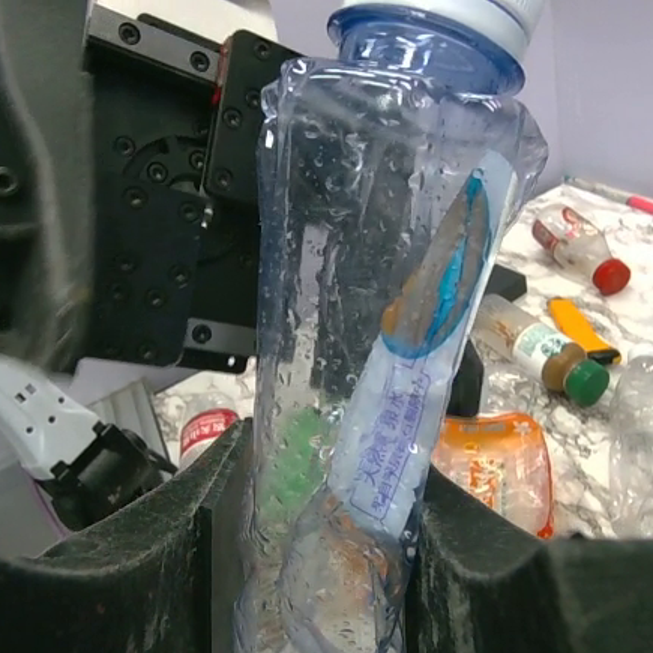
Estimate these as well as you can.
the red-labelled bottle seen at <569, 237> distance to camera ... 72.4 cm
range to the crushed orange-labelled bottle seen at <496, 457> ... 49.8 cm
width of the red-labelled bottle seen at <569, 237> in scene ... 6.1 cm
